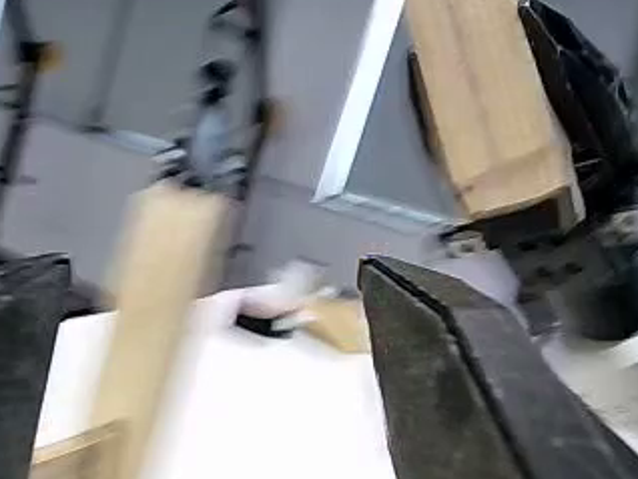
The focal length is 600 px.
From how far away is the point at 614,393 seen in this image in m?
0.287

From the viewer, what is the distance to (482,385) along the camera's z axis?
6.6 centimetres

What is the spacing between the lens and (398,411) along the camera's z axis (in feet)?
0.279

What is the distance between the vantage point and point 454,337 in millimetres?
71

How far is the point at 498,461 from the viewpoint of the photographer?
0.062 m
